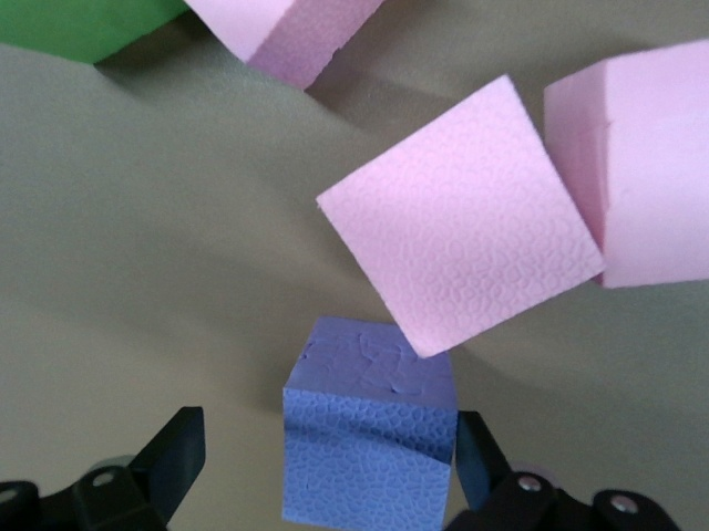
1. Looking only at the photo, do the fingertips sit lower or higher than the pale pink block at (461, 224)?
Lower
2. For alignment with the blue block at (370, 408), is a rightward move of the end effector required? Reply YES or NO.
YES
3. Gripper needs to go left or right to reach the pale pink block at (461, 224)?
Right
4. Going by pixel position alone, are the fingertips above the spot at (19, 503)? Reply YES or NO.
YES
